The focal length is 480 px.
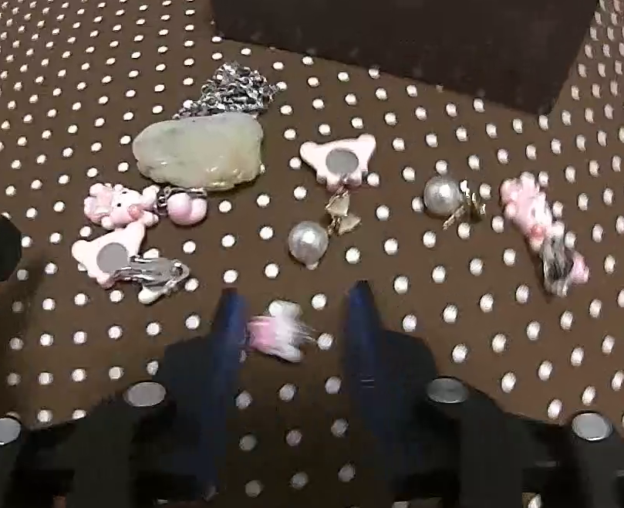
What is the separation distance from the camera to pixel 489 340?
0.129m

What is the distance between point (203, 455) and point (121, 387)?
6.4 centimetres

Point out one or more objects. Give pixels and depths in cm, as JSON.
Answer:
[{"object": "small pink charm", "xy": [279, 330], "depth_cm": 12.8}]

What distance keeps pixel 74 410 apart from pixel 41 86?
0.464 feet

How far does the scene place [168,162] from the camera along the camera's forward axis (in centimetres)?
14.7

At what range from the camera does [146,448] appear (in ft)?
0.231

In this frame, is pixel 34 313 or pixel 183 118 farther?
pixel 183 118

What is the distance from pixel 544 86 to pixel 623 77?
0.220 ft

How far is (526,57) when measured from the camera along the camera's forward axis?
0.465 ft

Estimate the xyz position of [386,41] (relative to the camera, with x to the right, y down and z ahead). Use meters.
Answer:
(0.028, -0.076, 0.159)

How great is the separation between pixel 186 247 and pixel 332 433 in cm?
7.0

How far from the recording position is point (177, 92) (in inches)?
6.77

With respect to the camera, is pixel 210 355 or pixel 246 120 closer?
pixel 210 355

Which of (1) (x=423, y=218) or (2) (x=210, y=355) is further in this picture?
(1) (x=423, y=218)

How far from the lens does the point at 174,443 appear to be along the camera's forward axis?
7.2 cm

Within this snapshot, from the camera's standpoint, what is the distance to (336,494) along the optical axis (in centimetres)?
11.2

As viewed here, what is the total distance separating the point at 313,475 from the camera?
115 millimetres

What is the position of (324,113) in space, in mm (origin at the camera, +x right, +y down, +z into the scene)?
(5, -50, 165)
